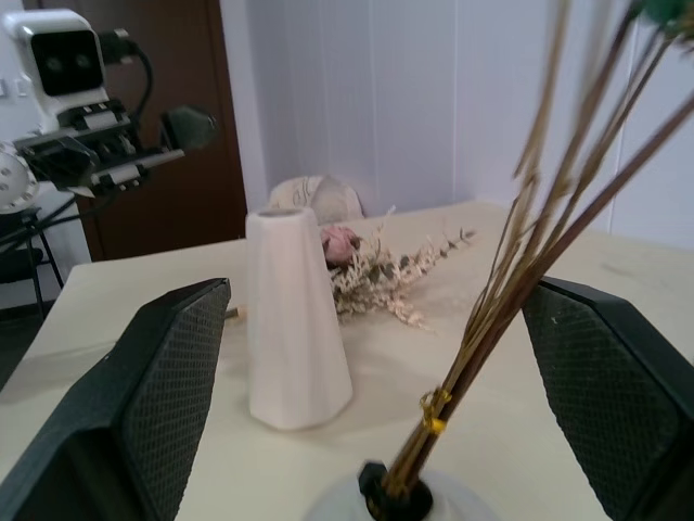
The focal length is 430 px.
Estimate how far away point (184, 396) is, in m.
0.073
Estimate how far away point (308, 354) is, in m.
0.284
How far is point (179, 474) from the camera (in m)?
0.071
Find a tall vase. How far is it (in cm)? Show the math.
Location: (299, 390)
Endpoints: (297, 210), (301, 428)
Size in the image = √((301 - 297)² + (428 - 210)²) = 218 px
Physical size ≈ 15.0 cm
Distance from the camera = focal length · physical size / size in the image = 430 · 15.0 / 218 = 29.6 cm
